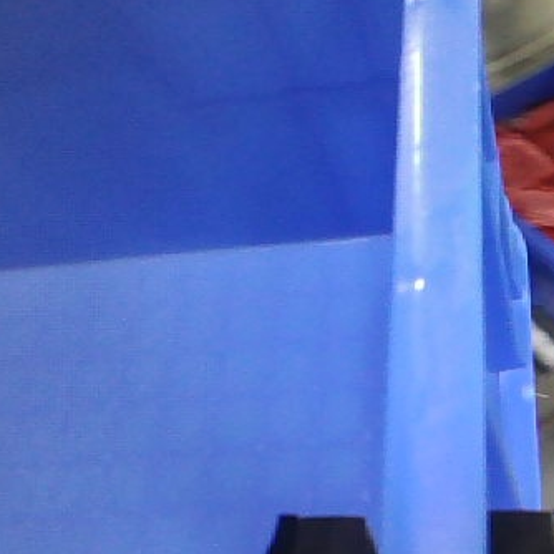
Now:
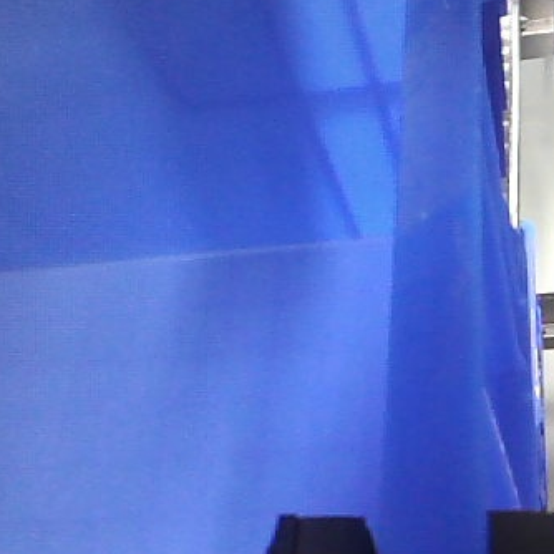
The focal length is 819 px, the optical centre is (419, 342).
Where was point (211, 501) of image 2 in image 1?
[208, 503]
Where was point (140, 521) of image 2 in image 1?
[136, 523]
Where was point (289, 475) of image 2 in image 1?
[286, 476]
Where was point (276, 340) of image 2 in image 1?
[272, 342]
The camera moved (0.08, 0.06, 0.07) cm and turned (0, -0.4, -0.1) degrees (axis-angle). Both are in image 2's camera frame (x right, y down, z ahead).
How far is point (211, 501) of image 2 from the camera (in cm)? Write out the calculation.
Same point in image 1: (208, 503)
Lens distortion: small
Corrected for the turn = (208, 503) rotated by (0, 0.4, 0.1) degrees = (214, 502)
Disparity in x = 214 - 211 = 3 px, too small to triangulate
Estimated depth ≈ 29.6 cm
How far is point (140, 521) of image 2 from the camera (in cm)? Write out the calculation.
Same point in image 1: (136, 523)
Lens distortion: small
Corrected for the turn = (136, 523) rotated by (0, 0.4, 0.1) degrees = (142, 522)
Disparity in x = 142 - 140 = 2 px, too small to triangulate
Estimated depth ≈ 29.7 cm
